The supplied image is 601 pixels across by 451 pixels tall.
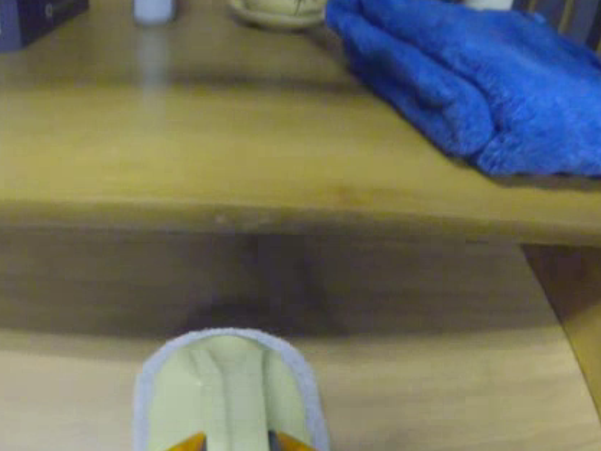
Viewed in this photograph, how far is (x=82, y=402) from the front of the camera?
0.196 meters

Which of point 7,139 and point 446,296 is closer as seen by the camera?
point 7,139

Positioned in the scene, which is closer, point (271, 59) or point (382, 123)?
point (382, 123)

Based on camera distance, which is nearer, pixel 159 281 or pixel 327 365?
pixel 327 365

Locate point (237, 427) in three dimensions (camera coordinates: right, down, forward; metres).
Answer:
(-0.018, 0.069, 0.129)

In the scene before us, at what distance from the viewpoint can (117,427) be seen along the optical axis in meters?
0.190

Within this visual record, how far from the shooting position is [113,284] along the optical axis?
0.259 meters

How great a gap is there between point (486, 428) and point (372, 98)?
213 mm

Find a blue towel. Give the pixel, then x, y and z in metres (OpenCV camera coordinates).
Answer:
(502, 90), at (0.082, -0.063, 0.172)

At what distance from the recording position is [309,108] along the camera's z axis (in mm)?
224

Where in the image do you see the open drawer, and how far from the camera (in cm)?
(6, 421), 17.6 cm

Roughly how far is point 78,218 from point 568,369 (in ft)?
0.971

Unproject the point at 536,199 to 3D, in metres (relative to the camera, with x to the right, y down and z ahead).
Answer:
(0.106, -0.015, 0.192)

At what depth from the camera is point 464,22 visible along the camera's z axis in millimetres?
214

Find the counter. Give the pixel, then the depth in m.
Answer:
[120, 146], 0.175 m

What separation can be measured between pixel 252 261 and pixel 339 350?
8.5 centimetres

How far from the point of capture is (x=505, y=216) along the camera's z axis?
177 mm

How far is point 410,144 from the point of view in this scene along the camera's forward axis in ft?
0.684

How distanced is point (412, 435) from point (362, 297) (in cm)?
10.1

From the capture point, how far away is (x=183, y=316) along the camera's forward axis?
0.250 metres
